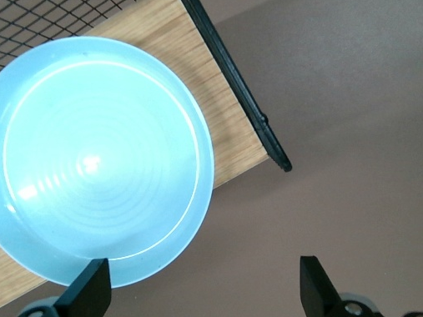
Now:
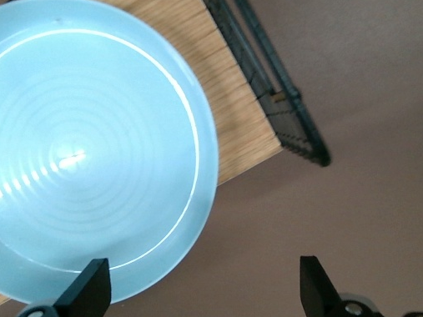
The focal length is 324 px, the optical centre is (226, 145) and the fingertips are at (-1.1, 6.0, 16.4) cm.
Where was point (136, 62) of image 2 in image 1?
[147, 86]
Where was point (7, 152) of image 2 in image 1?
[42, 160]
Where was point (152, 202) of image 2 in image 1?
[160, 201]
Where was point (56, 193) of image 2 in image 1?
[82, 194]
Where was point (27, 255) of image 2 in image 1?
[58, 246]
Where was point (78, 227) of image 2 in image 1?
[100, 222]
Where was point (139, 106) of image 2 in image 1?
[150, 122]
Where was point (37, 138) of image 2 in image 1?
[66, 149]
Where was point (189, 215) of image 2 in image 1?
[191, 213]
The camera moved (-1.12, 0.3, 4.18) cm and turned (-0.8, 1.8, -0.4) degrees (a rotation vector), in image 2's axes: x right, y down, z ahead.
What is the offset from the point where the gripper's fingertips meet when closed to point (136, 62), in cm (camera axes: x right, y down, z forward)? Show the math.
In image 1: (147, 86)
Lens distortion: small
With the camera's turn undone = (147, 86) rotated by (0.8, -1.8, 0.4) degrees = (136, 80)
Disparity in y = 80 - 62 = 18 px
Pixels from centre = 80 - 145 = -65 px
Depth = (focal length · move down - pixels from centre · move ahead) / disparity = (324 · 0.3 - (-65) · 4.18) / 18 = (97.2 - (-271.7)) / 18 = 368.9 / 18 = 20.5 cm
Right of the camera = (x - centre x) · depth / focal length = (136 - 226) · 20.5 / 324 = -5.7 cm
Down from the camera = (y - centre y) · depth / focal length = (62 - 145) · 20.5 / 324 = -5.3 cm
Offset = (right, down, depth) - fingertips = (-5.7, -5.3, 20.5) - (-1.1, 6.0, 16.4) = (-4.6, -11.3, 4.1) cm
Between the fingers? no
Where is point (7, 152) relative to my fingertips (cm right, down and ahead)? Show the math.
In image 1: (42, 160)
Lens distortion: small, but the point shifts too little to triangulate reliably
Estimated depth ≈ 20.3 cm
Right of the camera ≈ -13.9 cm
Down from the camera ≈ 0.4 cm
Offset = (right, down, depth) - fingertips = (-13.9, 0.4, 20.3) - (-1.1, 6.0, 16.4) = (-12.8, -5.6, 3.9) cm
Between the fingers? no
